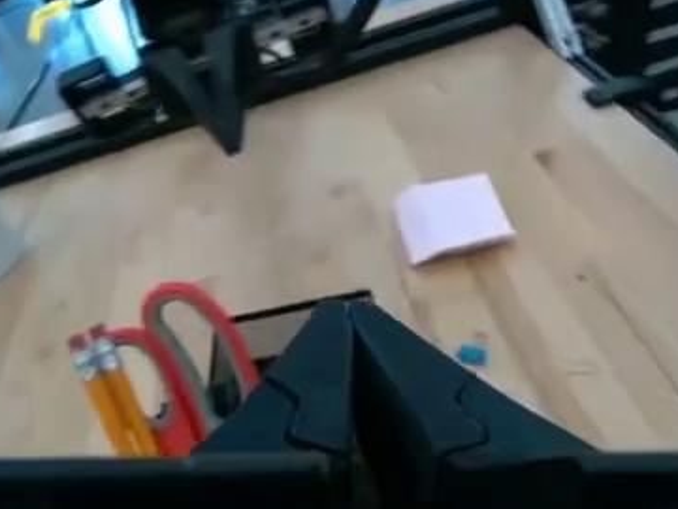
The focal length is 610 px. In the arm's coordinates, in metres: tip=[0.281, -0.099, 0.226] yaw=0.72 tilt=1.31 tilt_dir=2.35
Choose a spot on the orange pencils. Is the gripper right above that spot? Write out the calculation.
Orange pencils: pixel (115, 393)
Spot straight below the gripper: below the image
Gap right in the image ≈ -0.108 m
Gap up in the image ≈ 0.086 m
Image right, in the arm's axes = (cos(yaw), sin(yaw)) = (cos(0.72), sin(0.72)) = (0.752, 0.659)
Image up, in the arm's axes = (-sin(yaw), cos(yaw)) = (-0.659, 0.752)
Move = gap right * image right + gap up * image up = -0.108 * (0.752, 0.659) + 0.086 * (-0.659, 0.752) = (-0.138, -0.007) m
New position = tip + move = (0.281, -0.099) + (-0.138, -0.007) = (0.143, -0.106) m
Length of the move = sqrt((-0.138)^2 + (-0.007)^2) = 0.138 m
Lined up (within 0.02 m)? 0.138 >= 0.02, so no
